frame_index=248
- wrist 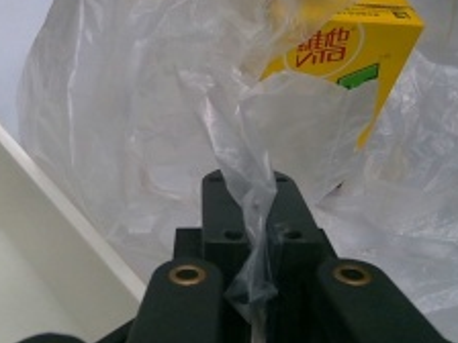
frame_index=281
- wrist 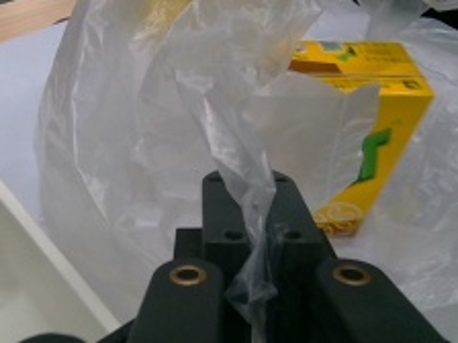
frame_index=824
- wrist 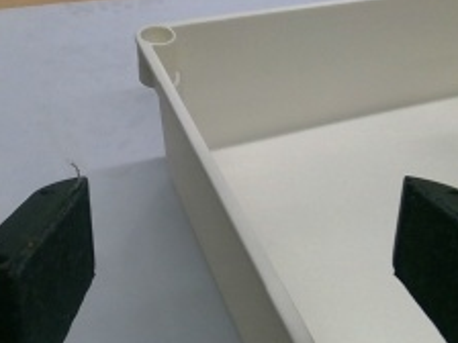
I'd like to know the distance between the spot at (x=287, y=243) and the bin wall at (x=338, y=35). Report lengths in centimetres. 12.4 centimetres
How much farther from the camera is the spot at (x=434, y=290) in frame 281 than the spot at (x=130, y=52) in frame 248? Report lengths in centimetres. 6.3 centimetres
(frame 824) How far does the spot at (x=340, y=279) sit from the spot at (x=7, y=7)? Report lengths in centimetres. 38.7 centimetres
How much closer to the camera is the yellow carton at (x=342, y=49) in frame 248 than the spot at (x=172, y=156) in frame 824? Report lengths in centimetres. 3.1 centimetres
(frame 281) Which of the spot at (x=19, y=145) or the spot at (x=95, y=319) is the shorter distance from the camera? the spot at (x=95, y=319)
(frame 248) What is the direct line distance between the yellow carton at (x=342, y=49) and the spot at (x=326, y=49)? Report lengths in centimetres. 0.7 centimetres
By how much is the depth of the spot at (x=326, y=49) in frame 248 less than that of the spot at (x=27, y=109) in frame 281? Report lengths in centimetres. 11.7 centimetres
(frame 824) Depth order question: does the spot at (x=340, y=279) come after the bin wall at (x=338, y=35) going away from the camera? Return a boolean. false
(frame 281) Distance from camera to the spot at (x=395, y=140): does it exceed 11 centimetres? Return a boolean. true
